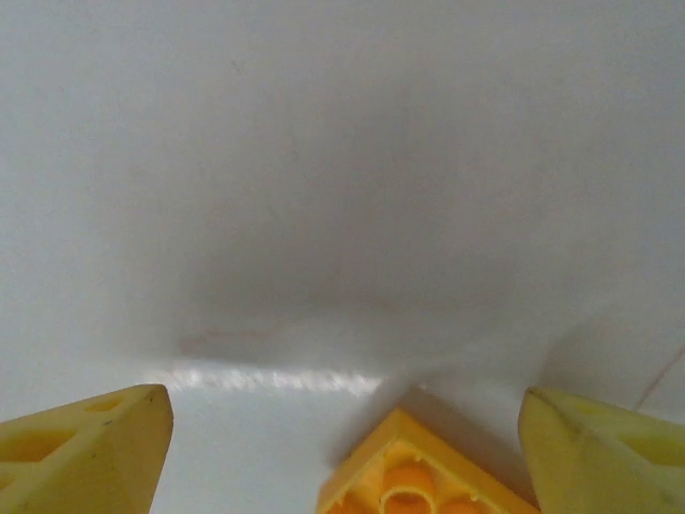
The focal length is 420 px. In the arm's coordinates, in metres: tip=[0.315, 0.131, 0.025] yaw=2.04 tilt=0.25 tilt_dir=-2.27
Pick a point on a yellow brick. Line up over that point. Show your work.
Yellow brick: at (412, 482)
Spot straight below the gripper: (350, 387)
Error right in the picture ≈ 0.016 m
Error up in the picture ≈ -0.019 m
Picture right, in the arm's axes = (cos(yaw), sin(yaw)) = (cos(2.04), sin(2.04)) = (-0.452, 0.892)
Picture up, in the arm's axes = (-sin(yaw), cos(yaw)) = (-0.892, -0.452)
Move = error right · picture right + error up · picture up = 0.016 · (-0.452, 0.892) + (-0.019) · (-0.892, -0.452) = (0.010, 0.023) m
Goal = tip + move = (0.315, 0.131) + (0.010, 0.023) = (0.325, 0.154) m
Distance to move = √(0.010² + 0.023²) = 0.025 m
Lined up before the move (within 0.02 m)? 0.025 ≥ 0.02, so no
